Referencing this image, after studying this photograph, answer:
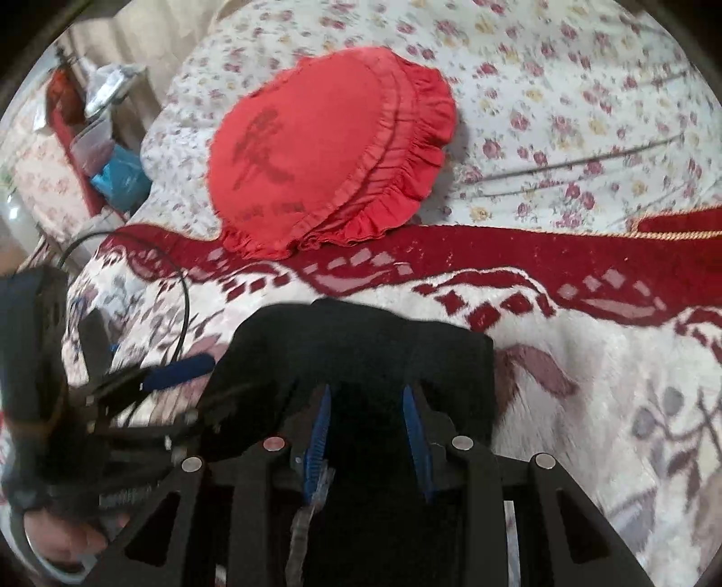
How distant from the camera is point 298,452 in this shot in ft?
0.252

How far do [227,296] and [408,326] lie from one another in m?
0.240

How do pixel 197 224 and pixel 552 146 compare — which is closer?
pixel 552 146

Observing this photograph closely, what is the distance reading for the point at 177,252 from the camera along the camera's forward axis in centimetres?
49.5

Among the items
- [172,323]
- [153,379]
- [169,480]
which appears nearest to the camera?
[169,480]

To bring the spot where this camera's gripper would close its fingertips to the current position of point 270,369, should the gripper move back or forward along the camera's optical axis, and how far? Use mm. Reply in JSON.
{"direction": "forward", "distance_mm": 40}

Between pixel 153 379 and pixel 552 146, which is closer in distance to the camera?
pixel 153 379

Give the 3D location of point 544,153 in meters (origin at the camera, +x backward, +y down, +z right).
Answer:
(-0.256, -0.216, 0.235)

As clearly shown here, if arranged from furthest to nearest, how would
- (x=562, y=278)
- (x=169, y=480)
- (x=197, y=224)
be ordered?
(x=197, y=224) → (x=562, y=278) → (x=169, y=480)

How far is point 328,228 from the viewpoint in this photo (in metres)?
0.329

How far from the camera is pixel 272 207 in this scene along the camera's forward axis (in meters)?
0.326

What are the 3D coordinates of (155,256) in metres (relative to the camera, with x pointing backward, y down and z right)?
(-0.475, -0.140, -0.460)

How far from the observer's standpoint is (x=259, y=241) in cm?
36.4

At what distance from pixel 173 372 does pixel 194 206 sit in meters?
0.572

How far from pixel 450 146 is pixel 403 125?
3.43 inches

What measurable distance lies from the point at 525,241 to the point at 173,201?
2.619ft

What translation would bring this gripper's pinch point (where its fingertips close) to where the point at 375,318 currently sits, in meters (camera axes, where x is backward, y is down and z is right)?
(-0.059, -0.038, 0.007)

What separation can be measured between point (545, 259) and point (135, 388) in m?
0.356

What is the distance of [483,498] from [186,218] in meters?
0.749

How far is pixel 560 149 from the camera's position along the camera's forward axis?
24.2 cm

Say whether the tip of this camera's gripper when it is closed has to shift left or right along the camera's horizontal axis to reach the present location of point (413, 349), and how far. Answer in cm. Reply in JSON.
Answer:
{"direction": "right", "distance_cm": 2.9}

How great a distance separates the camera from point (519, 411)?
0.143 m

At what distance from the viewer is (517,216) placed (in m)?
0.318

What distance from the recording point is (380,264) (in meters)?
0.266

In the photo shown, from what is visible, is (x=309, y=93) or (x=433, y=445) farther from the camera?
(x=309, y=93)

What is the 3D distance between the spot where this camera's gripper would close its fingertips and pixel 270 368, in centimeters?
7.3

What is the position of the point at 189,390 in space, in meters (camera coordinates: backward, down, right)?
(-0.233, 0.071, -0.174)
